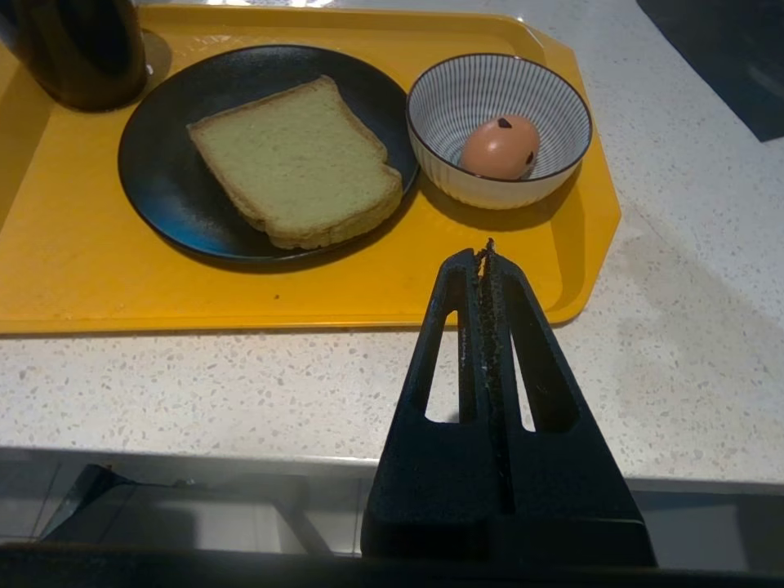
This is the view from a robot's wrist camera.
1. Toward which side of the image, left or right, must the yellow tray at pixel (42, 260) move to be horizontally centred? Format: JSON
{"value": "right"}
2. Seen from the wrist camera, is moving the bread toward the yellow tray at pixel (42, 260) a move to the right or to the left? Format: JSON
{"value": "left"}
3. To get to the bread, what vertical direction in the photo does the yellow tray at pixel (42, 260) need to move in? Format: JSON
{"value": "up"}
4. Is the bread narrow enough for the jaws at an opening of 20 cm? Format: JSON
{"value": true}
